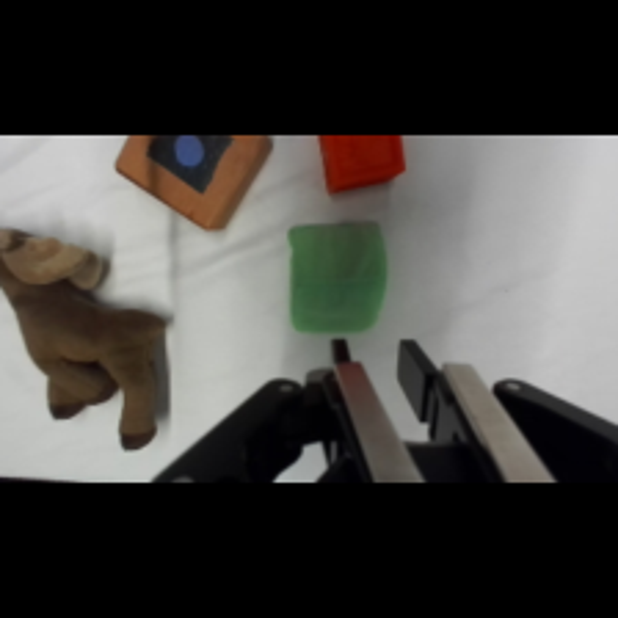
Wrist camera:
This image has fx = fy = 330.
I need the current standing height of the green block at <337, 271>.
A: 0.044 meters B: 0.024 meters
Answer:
A
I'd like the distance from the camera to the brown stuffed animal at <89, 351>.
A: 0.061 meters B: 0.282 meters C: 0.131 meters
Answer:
B
